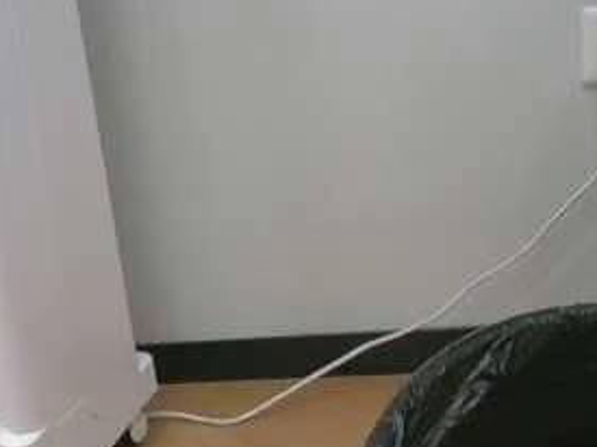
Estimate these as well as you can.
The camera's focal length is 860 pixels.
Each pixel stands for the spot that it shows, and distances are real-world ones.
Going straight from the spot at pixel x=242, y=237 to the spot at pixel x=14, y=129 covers 447 millimeters.
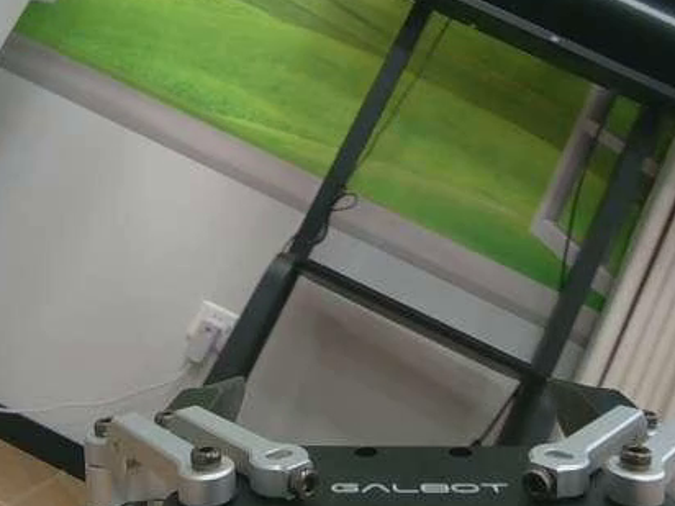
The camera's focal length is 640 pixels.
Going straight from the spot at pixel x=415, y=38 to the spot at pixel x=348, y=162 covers 295 millimeters.
